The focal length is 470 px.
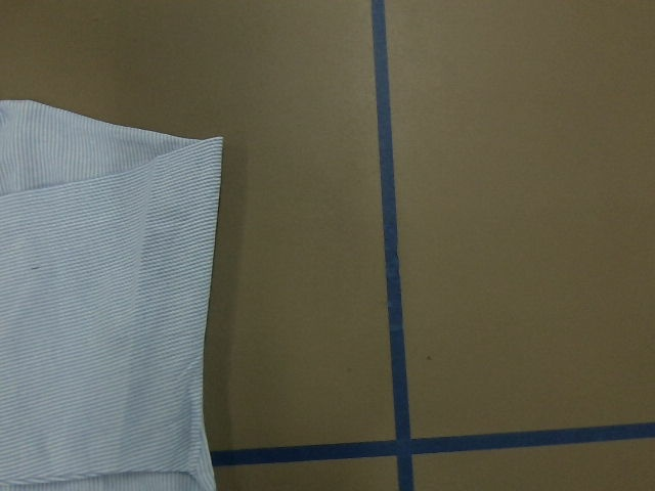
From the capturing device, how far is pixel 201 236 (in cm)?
32.1

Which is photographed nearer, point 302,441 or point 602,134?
point 302,441

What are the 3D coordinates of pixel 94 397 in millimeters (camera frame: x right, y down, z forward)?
(-152, 100, 307)

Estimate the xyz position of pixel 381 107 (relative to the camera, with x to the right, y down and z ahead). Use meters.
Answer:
(0.039, -0.101, 0.352)

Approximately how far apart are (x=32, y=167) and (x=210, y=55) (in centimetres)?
15.1

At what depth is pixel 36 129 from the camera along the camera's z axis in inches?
13.35

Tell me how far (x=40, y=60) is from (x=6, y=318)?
19.1 centimetres

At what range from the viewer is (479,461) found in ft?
1.029

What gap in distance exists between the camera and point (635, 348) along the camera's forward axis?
327mm

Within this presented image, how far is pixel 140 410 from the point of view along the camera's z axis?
30.4 cm

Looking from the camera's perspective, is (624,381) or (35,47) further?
(35,47)

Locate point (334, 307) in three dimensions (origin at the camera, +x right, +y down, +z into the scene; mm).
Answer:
(4, 44, 328)

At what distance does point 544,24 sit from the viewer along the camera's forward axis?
36.5 centimetres

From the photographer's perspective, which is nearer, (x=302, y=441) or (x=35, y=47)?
(x=302, y=441)

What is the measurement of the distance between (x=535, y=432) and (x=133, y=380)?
0.269 m

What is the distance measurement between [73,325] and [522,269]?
0.310 meters

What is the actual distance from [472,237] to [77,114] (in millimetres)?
300

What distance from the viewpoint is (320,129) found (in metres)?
0.348

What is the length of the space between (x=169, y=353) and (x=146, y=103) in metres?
0.182

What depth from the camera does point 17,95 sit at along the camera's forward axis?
34.8 centimetres

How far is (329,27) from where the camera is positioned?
0.361 metres
